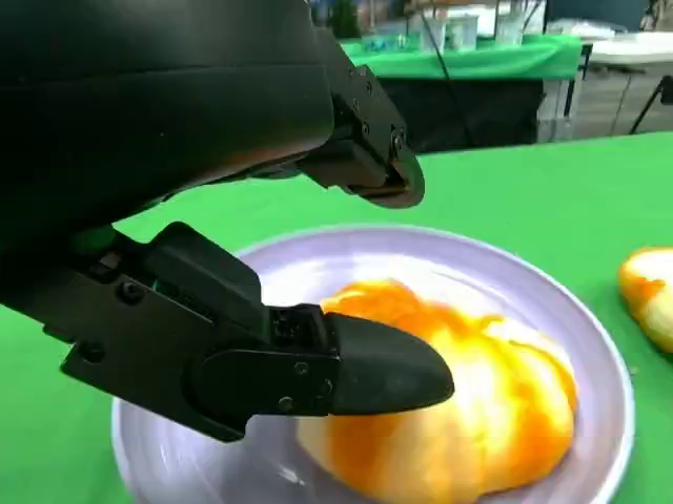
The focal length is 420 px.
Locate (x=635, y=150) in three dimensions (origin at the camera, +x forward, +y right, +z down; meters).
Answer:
(0.439, 0.314, -0.111)

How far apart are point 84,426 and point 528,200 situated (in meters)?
0.334

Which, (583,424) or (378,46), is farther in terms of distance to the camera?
(378,46)

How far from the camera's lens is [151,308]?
77 mm

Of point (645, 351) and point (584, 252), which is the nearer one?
point (645, 351)

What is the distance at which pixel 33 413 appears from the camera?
18.1 centimetres

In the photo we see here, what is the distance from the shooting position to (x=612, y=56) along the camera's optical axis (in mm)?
791

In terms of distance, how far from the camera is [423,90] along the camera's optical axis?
780mm

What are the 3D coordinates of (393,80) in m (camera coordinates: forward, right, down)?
(0.769, 0.096, -0.325)

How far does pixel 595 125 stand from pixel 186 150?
320.0 centimetres

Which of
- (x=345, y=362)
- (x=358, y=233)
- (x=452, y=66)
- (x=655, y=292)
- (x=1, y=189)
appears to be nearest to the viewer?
(x=1, y=189)

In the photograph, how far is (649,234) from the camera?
0.276 m

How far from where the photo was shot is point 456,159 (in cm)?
46.3

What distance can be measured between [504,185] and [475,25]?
557 millimetres

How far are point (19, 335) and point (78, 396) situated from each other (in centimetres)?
7.9

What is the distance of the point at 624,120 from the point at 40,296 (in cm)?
331.9

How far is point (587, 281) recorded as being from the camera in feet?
0.768

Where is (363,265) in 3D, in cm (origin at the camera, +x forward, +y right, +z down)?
(24.9, 1.3, 0.7)

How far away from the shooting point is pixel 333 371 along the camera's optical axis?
0.297 feet

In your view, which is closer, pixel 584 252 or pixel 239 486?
pixel 239 486

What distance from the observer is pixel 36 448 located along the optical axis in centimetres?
16.4

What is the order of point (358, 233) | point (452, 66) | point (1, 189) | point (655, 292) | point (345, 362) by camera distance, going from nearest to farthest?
point (1, 189), point (345, 362), point (655, 292), point (358, 233), point (452, 66)
